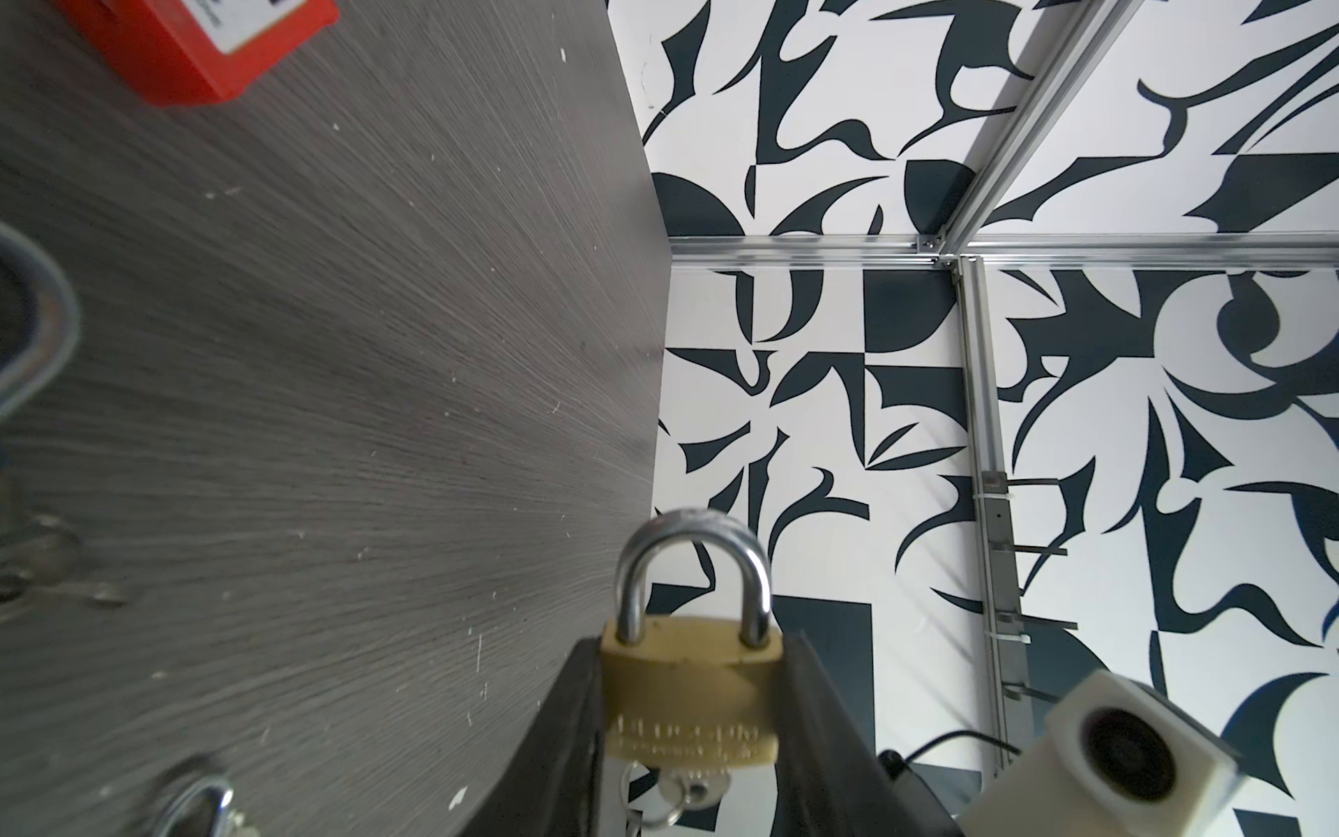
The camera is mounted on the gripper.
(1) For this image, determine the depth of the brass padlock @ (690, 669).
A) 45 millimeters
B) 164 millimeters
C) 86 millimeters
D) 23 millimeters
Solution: C) 86 millimeters
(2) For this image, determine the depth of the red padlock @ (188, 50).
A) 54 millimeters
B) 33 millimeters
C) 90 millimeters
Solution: C) 90 millimeters
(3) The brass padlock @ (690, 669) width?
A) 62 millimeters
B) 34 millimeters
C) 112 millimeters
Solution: B) 34 millimeters
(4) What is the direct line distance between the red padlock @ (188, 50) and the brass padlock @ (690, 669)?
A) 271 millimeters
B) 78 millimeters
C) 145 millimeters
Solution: C) 145 millimeters
